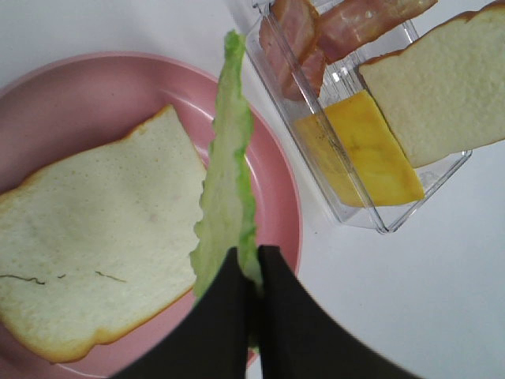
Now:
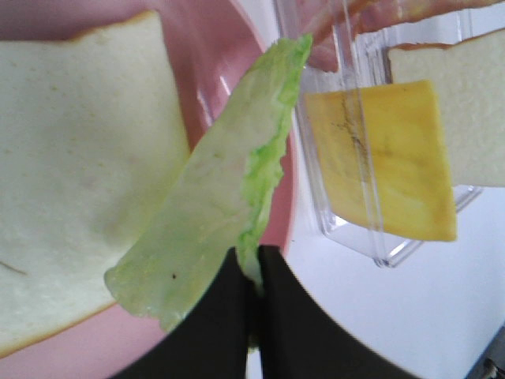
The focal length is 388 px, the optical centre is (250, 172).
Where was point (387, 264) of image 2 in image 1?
[388, 231]
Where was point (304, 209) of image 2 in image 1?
[321, 207]
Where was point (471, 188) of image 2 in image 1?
[463, 153]
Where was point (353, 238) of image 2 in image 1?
[362, 219]
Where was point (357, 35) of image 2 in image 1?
[327, 66]
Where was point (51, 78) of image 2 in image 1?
[117, 161]
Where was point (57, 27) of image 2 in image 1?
[114, 130]
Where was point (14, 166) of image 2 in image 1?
[108, 218]
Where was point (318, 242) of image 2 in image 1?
[340, 231]
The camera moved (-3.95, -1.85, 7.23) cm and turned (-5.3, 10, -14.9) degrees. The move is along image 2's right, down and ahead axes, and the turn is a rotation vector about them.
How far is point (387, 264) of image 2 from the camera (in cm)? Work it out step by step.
In image 1: (388, 231)
Lens distortion: small
With the camera's turn undone = (388, 231) rotated by (5.3, -10, 14.9) degrees = (301, 216)
Disparity in x = 301 - 387 = -86 px
Pixels from centre = 301 - 250 = 51 px
Depth = (focal length * move right - pixels from centre * move ahead) / disparity = (388 * (-3.95) - 51 * 7.23) / (-86) = (-1532.6 - 368.73) / (-86) = -1901.33 / (-86) = 22.1 cm
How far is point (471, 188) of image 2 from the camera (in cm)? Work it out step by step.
In image 1: (463, 153)
Lens distortion: small
With the camera's turn undone = (463, 153) rotated by (5.3, -10, 14.9) degrees = (385, 163)
Disparity in x = 385 - 471 = -86 px
Pixels from centre = 385 - 250 = 135 px
Depth = (focal length * move right - pixels from centre * move ahead) / disparity = (388 * (-3.95) - 135 * 7.23) / (-86) = (-1532.6 - 976.05) / (-86) = -2508.65 / (-86) = 29.2 cm
